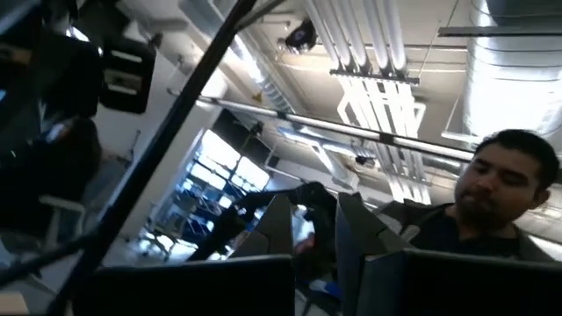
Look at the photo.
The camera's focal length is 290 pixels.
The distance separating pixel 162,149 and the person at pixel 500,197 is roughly 0.77 metres.
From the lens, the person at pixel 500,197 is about 0.62 metres away.
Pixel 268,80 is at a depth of 3.49 metres.
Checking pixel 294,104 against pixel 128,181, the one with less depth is pixel 128,181.
